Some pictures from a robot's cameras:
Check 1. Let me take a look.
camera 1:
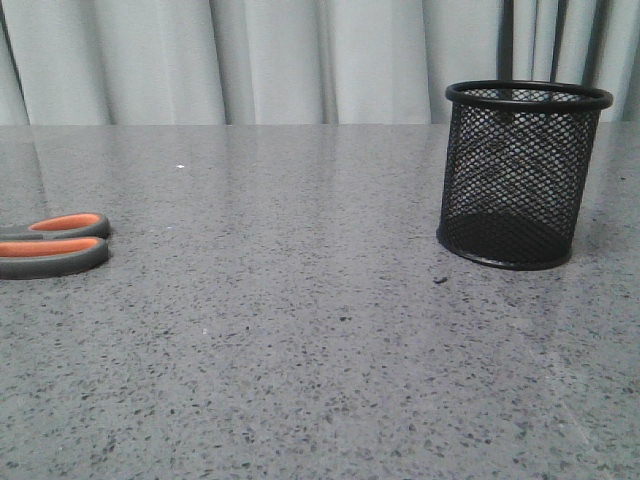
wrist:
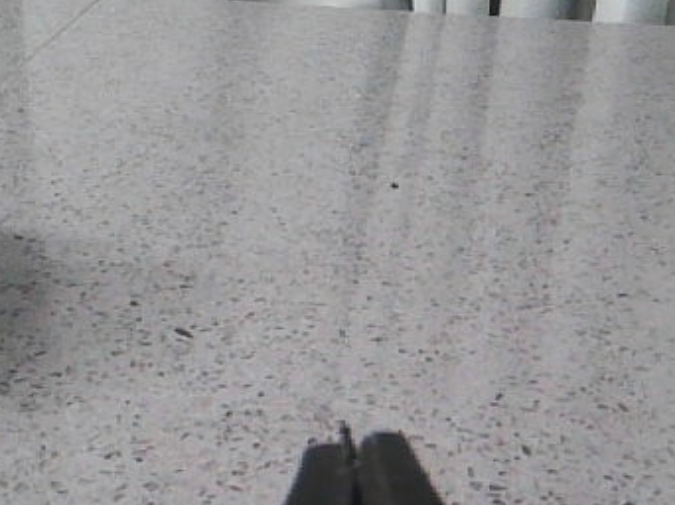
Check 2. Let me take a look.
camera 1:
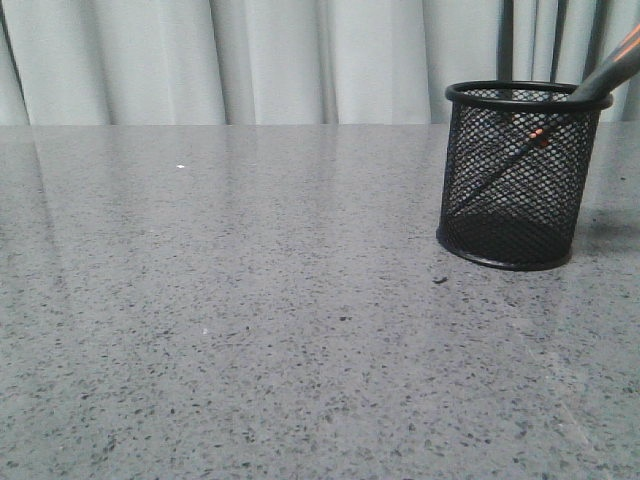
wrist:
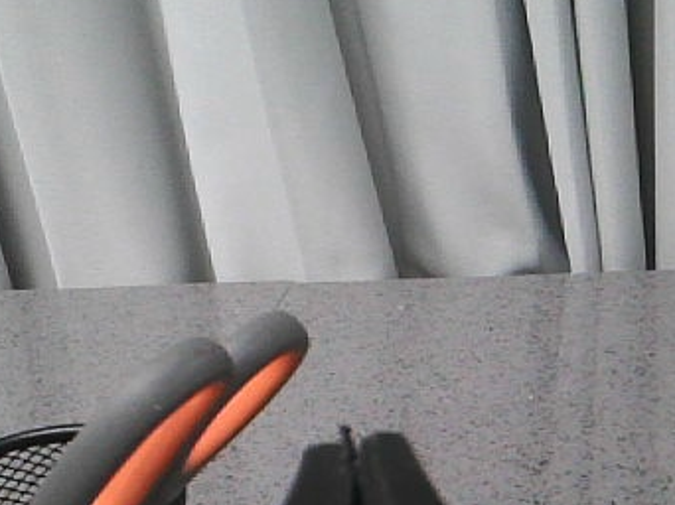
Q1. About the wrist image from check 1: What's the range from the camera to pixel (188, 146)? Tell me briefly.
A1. Somewhere near 15.4 inches.

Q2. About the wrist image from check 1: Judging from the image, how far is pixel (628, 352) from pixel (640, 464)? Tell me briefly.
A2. Around 1.9 inches, point to point.

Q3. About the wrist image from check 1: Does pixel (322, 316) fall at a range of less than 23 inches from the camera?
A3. Yes

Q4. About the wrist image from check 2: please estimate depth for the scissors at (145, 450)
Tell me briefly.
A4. That's 7.4 inches.

